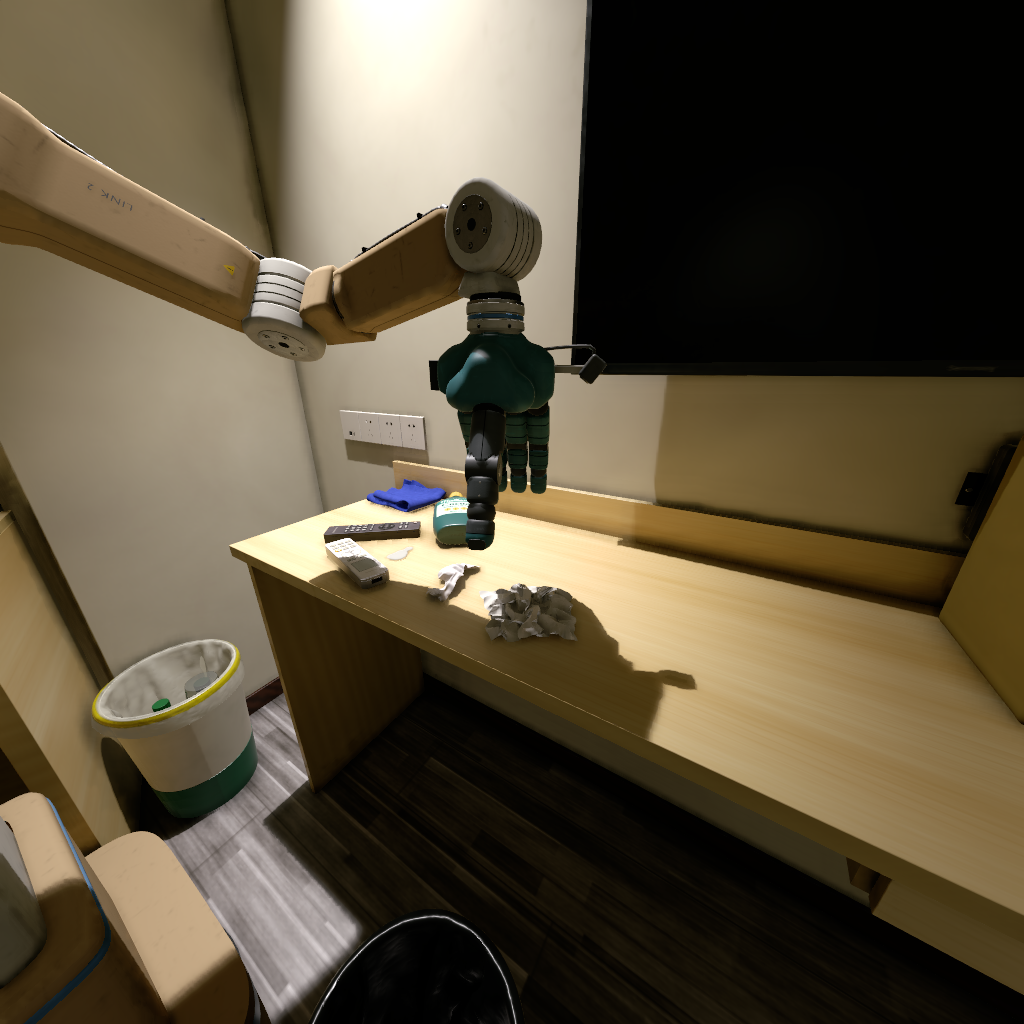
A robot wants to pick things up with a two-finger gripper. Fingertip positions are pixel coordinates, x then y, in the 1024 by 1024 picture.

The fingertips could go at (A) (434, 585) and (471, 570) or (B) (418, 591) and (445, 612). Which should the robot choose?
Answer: A

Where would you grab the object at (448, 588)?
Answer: [[428, 598], [465, 572]]

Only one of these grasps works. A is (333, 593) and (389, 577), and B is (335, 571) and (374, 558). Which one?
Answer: B

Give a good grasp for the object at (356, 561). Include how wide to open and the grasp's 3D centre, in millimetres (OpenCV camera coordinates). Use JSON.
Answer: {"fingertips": [[324, 566], [375, 554]], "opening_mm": 86, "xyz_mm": [-290, 87, 692]}

